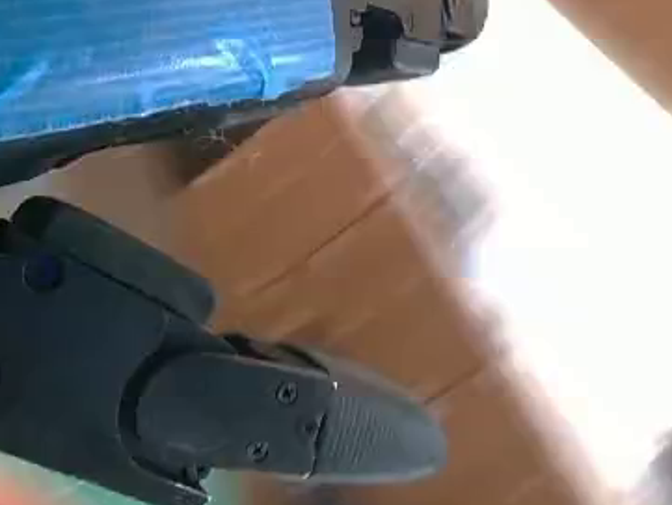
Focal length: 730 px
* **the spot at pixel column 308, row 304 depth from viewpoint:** 7.4 ft
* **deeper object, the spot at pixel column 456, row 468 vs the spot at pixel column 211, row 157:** The spot at pixel column 211, row 157
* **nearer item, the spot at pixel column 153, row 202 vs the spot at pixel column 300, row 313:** The spot at pixel column 300, row 313
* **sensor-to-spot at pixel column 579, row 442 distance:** 5.9 ft
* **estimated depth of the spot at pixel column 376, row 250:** 7.4 ft
